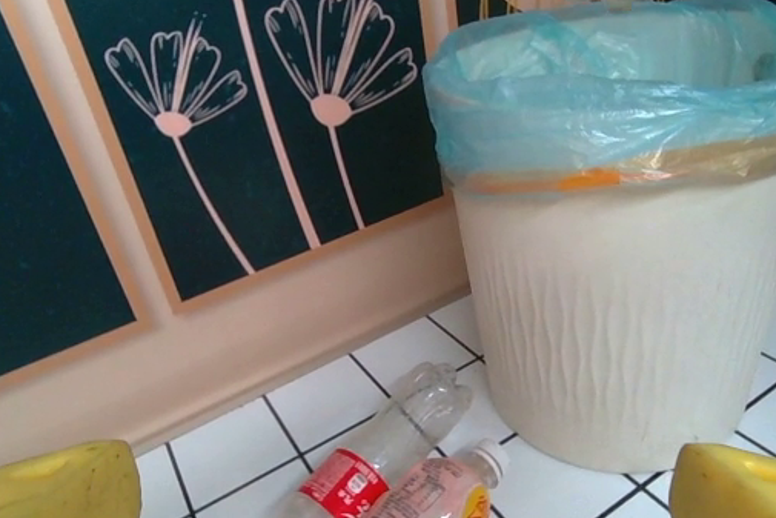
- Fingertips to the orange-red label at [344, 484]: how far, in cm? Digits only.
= 36.8
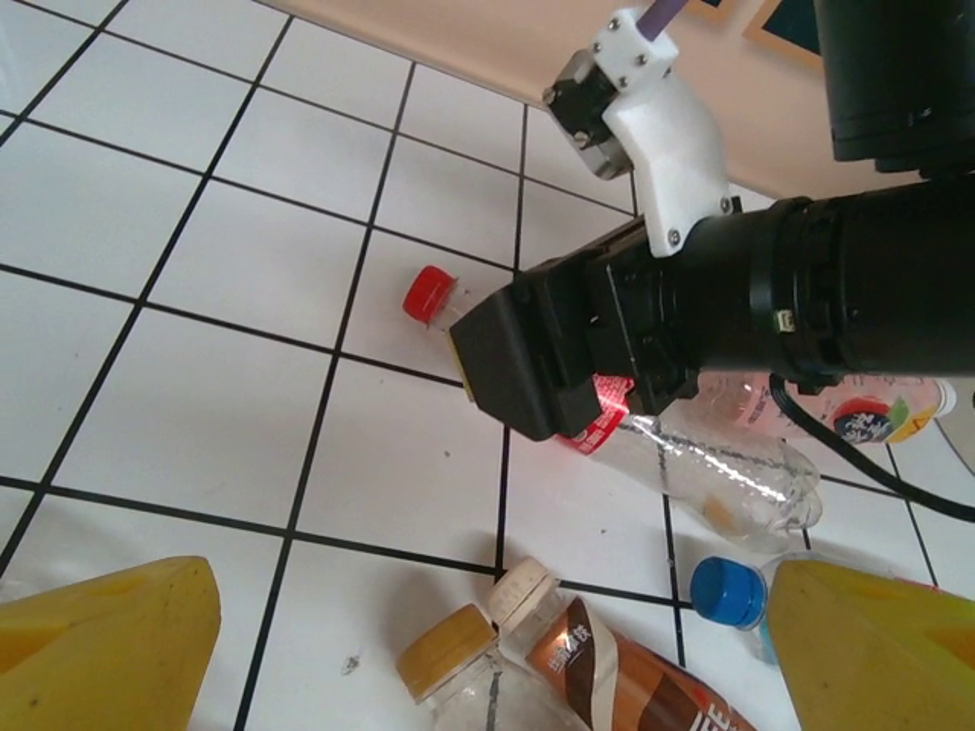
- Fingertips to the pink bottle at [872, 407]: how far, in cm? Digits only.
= 36.6
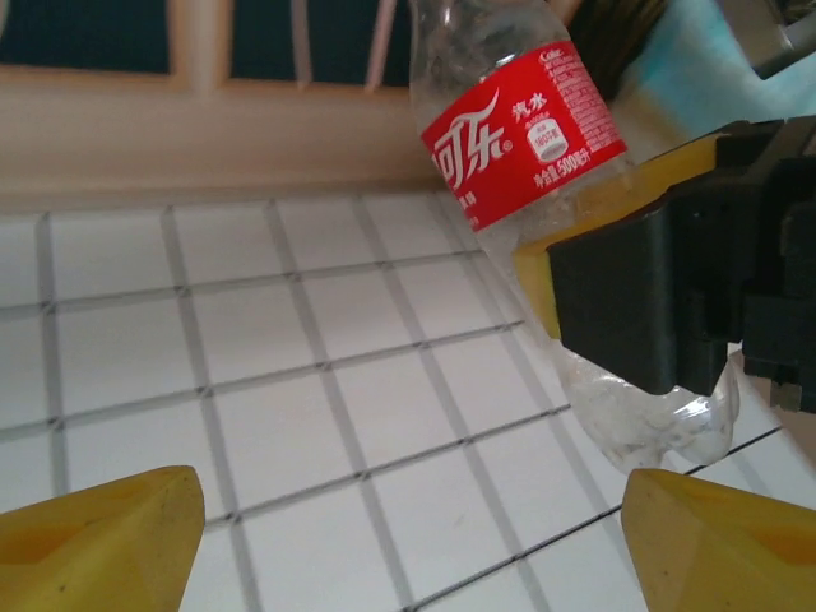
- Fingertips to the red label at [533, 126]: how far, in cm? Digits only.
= 12.8
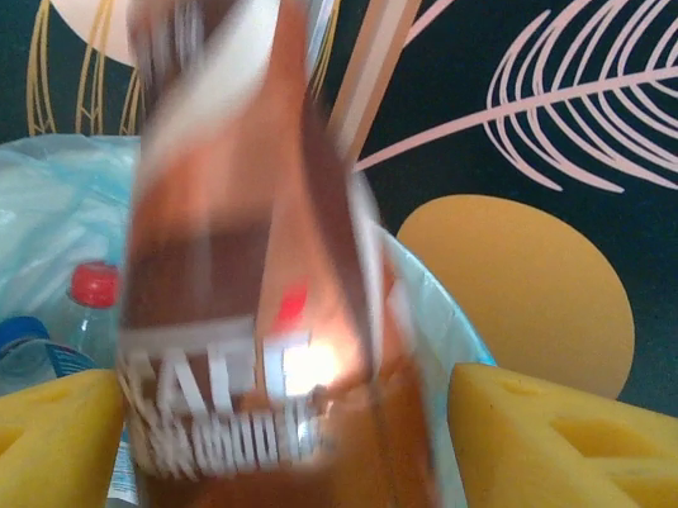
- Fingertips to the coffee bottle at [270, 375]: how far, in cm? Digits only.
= 2.1
